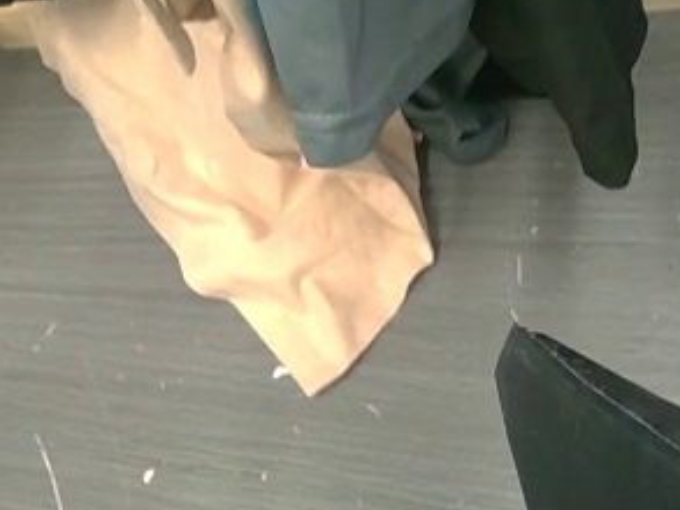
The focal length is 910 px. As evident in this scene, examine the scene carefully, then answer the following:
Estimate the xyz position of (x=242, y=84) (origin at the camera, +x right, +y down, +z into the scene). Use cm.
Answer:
(-4.4, -7.6, 40.5)

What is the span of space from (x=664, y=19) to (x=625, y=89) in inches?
9.65

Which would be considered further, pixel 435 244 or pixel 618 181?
pixel 435 244

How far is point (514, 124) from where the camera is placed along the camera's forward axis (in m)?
0.560

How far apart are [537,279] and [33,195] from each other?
0.386 meters

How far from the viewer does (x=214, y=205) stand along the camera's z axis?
59.0cm

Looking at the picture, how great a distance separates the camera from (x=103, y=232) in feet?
2.116

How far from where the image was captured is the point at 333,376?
21.23 inches

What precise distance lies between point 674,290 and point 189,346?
11.40 inches

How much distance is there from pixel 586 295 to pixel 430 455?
121 millimetres

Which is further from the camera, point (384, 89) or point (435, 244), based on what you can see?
point (435, 244)

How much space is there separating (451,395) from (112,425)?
224mm

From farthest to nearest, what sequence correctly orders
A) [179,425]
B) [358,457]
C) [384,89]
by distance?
[179,425]
[358,457]
[384,89]

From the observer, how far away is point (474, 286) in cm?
53.3

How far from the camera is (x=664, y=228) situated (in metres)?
0.507

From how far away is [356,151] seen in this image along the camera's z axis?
0.941ft

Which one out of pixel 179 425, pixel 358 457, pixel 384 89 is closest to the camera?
pixel 384 89

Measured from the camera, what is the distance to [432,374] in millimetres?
524

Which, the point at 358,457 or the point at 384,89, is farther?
the point at 358,457

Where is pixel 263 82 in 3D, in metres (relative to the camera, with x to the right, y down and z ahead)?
(-0.034, -0.076, 0.400)

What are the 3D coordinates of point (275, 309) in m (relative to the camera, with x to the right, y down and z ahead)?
(-0.041, 0.034, 0.564)

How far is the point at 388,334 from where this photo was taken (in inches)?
21.32

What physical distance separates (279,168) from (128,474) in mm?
216
